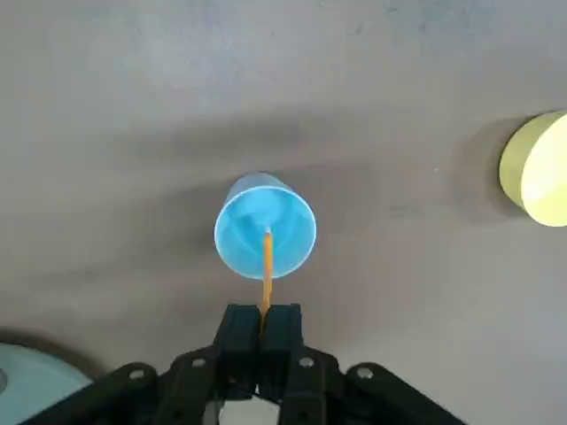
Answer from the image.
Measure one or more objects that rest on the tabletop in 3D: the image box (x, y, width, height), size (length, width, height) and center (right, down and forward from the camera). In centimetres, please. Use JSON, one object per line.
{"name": "blue cup", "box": [214, 173, 102, 107], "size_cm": [7.6, 7.3, 7.9], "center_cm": [-1.9, 0.2, 29.5]}

